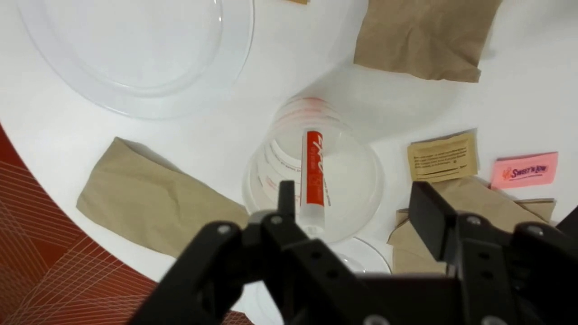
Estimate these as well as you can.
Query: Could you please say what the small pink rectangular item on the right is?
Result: It is a packet of Sweet'N Low sweetener.
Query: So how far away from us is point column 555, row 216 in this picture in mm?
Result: 358
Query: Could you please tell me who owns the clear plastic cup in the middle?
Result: I'm sorry, but the photo doesn't show who owns the cup.
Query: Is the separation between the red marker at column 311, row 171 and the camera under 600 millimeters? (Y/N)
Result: Y.
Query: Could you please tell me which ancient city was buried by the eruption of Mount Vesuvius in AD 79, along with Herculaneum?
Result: Pompeii
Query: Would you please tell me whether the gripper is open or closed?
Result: The gripper is open, with its fingers apart.
